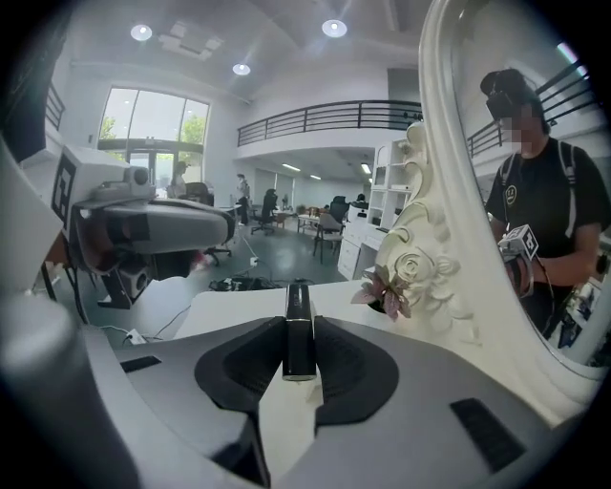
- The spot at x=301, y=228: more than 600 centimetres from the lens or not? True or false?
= false
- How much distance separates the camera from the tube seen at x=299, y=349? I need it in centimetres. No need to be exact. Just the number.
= 9
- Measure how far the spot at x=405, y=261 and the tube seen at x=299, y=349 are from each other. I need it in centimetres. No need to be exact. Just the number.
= 21
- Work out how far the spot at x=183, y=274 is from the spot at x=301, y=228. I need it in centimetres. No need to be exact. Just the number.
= 413
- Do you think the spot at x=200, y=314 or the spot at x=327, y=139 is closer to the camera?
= spot at x=200, y=314
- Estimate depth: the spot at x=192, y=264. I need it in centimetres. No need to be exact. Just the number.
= 13
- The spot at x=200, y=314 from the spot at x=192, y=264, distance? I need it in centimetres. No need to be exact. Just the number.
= 24
